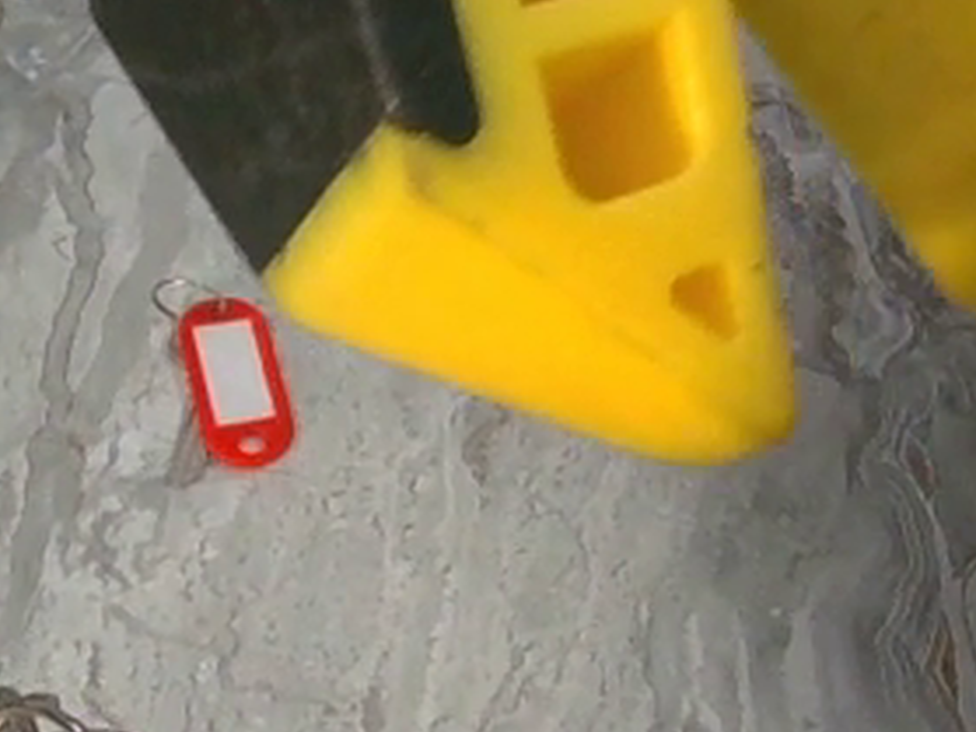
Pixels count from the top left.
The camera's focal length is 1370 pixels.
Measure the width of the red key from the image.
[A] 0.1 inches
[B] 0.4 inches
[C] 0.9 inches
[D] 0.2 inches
C
